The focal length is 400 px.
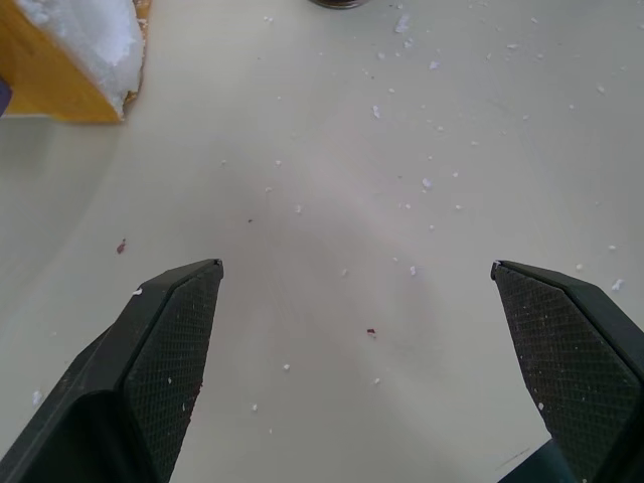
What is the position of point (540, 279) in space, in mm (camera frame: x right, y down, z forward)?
(46, 8, 83)

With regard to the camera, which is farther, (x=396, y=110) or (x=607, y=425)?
(x=396, y=110)

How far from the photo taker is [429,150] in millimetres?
201

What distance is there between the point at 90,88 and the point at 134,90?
0.03 m

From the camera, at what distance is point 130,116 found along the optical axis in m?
0.21

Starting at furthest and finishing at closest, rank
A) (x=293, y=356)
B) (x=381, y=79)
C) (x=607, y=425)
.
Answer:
(x=381, y=79) → (x=293, y=356) → (x=607, y=425)

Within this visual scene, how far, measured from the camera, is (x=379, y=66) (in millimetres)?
218

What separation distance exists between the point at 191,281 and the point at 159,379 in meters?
0.02

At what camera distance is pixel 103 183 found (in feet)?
0.65

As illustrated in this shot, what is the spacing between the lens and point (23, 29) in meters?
0.16

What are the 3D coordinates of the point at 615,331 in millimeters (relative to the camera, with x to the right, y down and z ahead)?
(48, 15, 65)

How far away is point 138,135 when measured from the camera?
0.21 meters

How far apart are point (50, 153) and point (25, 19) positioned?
0.222 ft

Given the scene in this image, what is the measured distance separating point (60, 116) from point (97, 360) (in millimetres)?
199

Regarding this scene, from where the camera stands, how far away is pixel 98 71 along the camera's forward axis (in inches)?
7.52

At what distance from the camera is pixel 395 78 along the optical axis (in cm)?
21.5

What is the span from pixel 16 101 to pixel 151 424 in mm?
211

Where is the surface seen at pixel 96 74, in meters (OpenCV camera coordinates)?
(-0.109, -0.081, 0.190)

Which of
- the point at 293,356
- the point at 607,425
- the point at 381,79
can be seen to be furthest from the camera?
the point at 381,79

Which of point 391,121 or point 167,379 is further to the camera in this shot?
point 391,121

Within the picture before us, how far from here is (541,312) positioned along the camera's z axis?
82 mm

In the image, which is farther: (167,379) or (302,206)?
(302,206)
